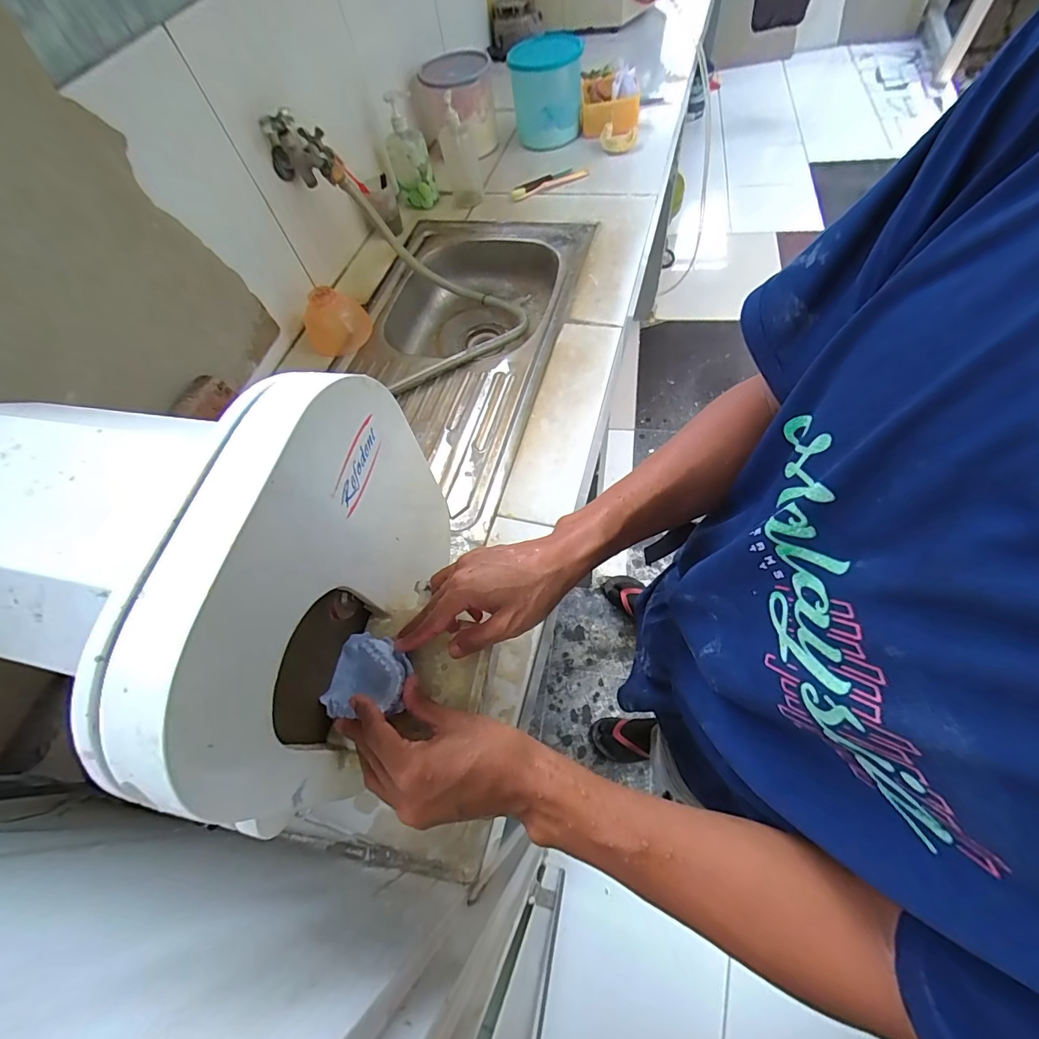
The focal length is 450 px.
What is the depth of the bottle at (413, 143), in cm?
97.4
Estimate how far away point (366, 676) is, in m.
0.356
